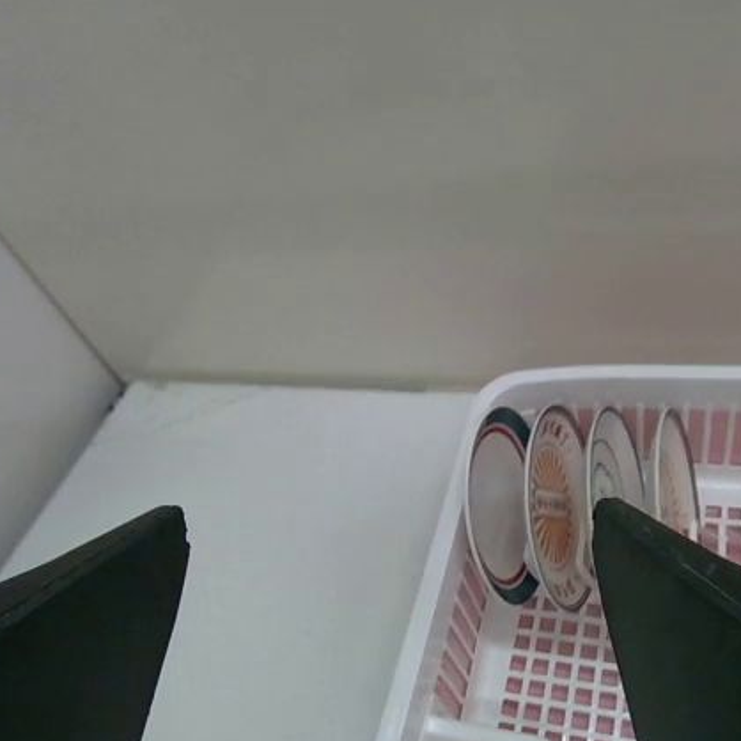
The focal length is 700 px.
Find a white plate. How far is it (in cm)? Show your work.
Pixel: (557, 516)
Edge pixels: (552, 406), (561, 606)
Apparent span = sqrt((561 - 552)^2 + (606 - 406)^2) = 200 px
True span: about 17.2 cm
Distance = focal length * true span / apparent span = 700 * 17.2 / 200 = 60.2 cm
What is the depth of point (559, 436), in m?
0.648
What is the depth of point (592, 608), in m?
0.637
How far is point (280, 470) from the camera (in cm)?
87.1
